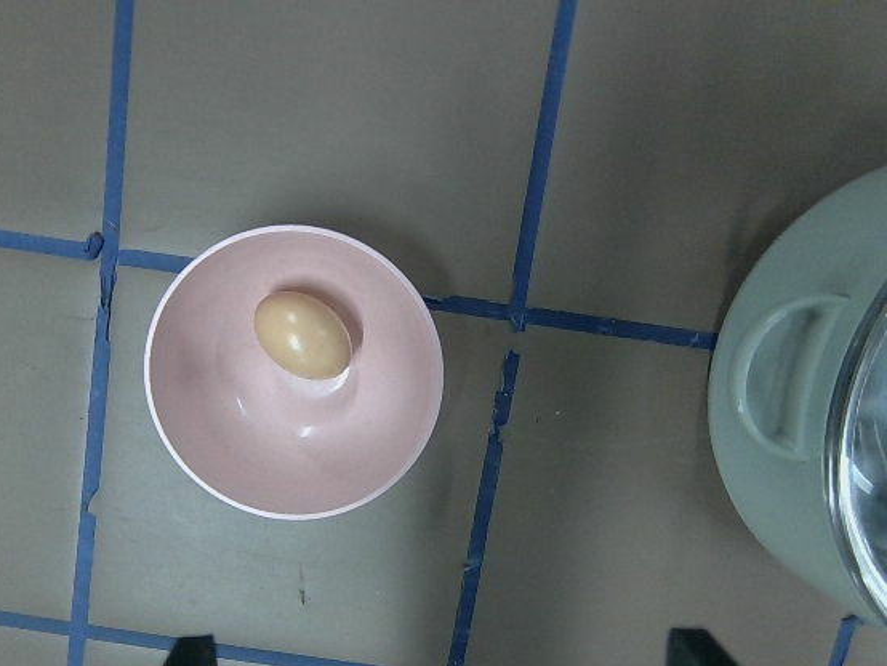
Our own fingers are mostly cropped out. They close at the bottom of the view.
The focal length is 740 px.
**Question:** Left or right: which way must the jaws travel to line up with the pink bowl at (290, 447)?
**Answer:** left

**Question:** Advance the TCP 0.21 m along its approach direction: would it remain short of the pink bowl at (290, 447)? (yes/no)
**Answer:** yes

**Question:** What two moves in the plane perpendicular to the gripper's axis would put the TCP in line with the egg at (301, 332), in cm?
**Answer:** 5.4 cm to the left, 6.1 cm up

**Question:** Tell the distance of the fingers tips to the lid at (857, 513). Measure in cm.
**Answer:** 24.0 cm

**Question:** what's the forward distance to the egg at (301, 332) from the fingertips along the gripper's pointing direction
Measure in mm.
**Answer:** 244 mm

